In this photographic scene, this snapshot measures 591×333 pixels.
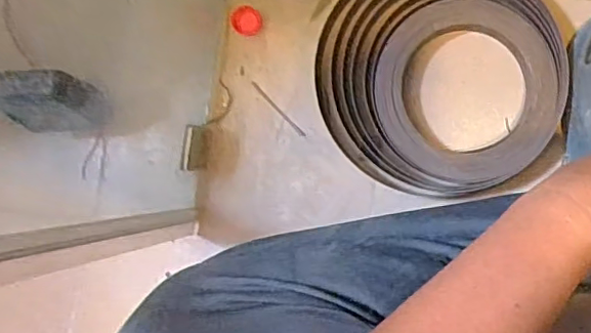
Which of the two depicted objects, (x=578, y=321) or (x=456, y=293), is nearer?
(x=456, y=293)

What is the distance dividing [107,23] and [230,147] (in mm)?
204

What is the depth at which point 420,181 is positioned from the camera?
1.878 ft

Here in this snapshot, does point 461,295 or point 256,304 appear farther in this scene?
point 256,304

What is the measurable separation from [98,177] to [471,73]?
0.412 m

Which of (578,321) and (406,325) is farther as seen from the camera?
(578,321)

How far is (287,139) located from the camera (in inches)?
24.78

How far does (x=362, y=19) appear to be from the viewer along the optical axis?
0.585 meters

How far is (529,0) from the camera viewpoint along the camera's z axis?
53.4cm

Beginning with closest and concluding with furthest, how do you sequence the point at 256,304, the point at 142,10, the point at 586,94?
1. the point at 256,304
2. the point at 586,94
3. the point at 142,10

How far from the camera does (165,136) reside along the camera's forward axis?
2.234ft

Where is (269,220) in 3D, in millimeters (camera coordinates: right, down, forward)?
(-22, 56, 627)

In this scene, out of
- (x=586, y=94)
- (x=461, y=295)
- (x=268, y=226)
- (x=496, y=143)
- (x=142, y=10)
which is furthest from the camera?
(x=142, y=10)

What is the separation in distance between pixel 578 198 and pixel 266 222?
388mm

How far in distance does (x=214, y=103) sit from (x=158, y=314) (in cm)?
31.4

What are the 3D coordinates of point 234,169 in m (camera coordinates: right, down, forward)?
(-0.058, 0.003, 0.637)

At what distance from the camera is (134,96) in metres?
0.694

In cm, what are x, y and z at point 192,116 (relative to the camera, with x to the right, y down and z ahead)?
(-10.8, -5.7, 69.0)

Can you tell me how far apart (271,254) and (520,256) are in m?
0.174

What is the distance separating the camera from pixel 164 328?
351 millimetres

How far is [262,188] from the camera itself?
63.2cm

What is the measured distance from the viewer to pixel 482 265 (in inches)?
11.09

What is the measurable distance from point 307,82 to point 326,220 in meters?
0.147
